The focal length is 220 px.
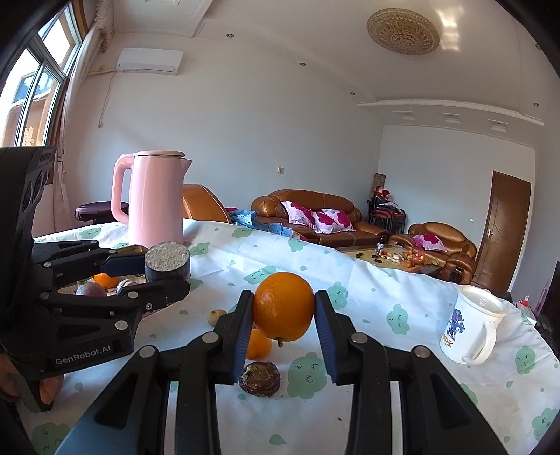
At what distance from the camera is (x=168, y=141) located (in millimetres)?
2016

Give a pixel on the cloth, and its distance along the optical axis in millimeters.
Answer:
(306, 417), 141 millimeters

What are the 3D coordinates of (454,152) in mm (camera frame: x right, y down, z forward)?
(3258, -1684, 2827)

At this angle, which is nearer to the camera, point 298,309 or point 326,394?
point 298,309

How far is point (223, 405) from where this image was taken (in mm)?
142

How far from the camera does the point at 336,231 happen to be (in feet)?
9.226

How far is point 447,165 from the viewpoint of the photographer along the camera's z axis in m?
2.990

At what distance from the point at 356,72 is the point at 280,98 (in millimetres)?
1268

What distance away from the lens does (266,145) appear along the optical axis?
273.9 cm

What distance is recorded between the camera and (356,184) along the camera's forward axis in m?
3.983

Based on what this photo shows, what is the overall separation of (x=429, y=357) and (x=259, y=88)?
10.418 ft

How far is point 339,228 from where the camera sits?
9.424ft

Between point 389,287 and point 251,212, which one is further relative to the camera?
point 251,212

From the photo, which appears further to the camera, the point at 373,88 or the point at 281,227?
the point at 373,88

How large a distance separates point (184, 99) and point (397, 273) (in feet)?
8.847

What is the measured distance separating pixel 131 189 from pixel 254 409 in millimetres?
466

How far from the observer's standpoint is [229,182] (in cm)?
260.2

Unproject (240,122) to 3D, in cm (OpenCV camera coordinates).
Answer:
(-53.6, -152.8, 243.3)

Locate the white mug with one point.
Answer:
[469, 329]
